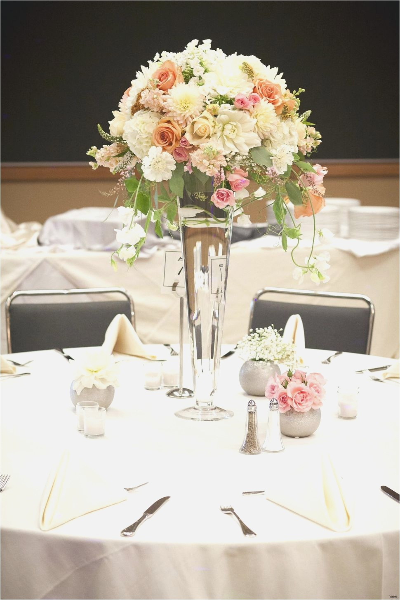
| nearer to lens (the silver bowl with baby's breath / the floral centerpiece arrangement at <212, 146>) | The floral centerpiece arrangement. |
| distance camera to the folded white napkin at <75, 492> | 6.0 feet. |
| the tall clear glass vase size along longest axis | 1.8 feet. |
